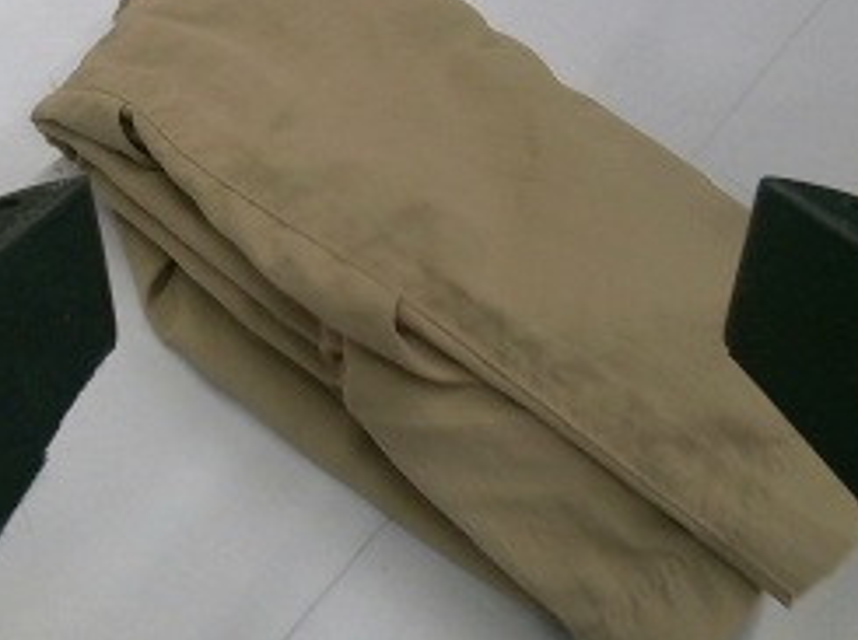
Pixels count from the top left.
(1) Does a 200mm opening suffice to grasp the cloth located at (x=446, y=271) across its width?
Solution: yes
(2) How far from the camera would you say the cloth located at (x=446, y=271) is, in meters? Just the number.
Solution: 0.183
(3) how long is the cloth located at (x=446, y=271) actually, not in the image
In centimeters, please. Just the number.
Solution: 24.4
